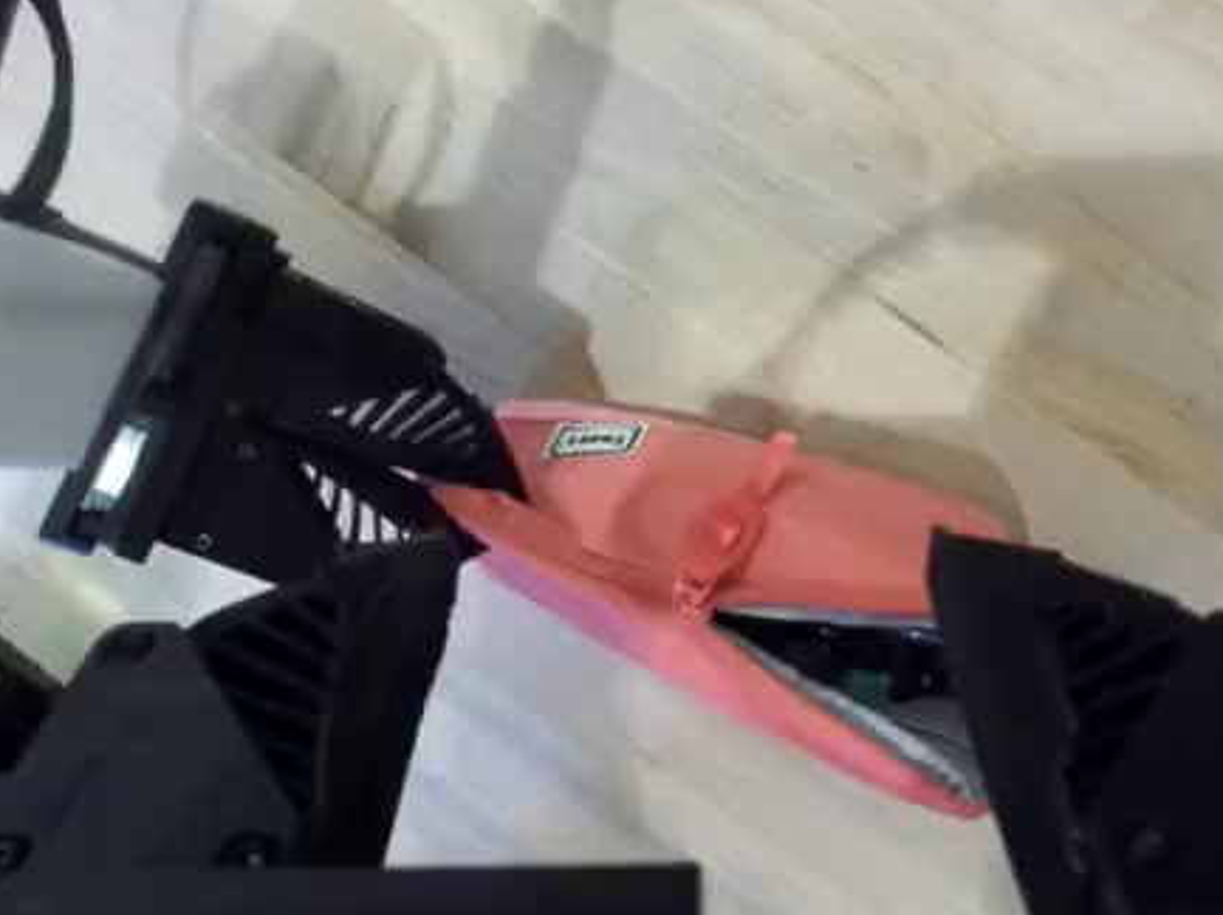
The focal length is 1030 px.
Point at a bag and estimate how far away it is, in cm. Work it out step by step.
Location: (724, 552)
Endpoints: (692, 690), (795, 448)
Apparent size = √((795 − 692)² + (690 − 448)²) = 263 px
Actual size ≈ 8.8 cm
Depth = focal length × actual size / apparent size = 1030 × 8.8 / 263 = 34.5 cm
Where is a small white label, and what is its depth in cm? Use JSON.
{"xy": [580, 439], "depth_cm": 37.8}
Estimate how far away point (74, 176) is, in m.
0.452
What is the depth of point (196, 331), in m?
0.278
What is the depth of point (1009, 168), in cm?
35.9
